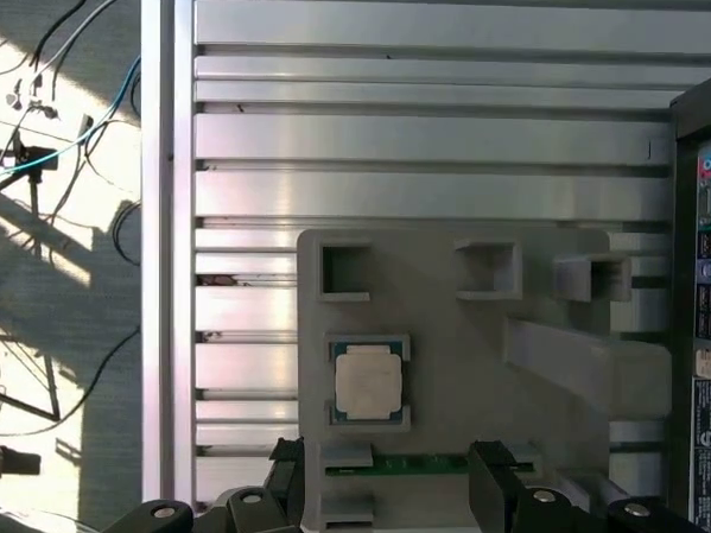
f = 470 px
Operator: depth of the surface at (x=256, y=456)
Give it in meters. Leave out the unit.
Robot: 0.326
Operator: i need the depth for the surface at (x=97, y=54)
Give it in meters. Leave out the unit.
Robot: 1.139
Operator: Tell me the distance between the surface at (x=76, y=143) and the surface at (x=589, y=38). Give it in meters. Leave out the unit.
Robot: 1.172
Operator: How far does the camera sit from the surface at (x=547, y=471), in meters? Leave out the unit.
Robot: 0.322
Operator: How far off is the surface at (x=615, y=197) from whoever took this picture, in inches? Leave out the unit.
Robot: 13.0
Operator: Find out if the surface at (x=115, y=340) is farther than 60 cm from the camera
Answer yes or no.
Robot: Yes.
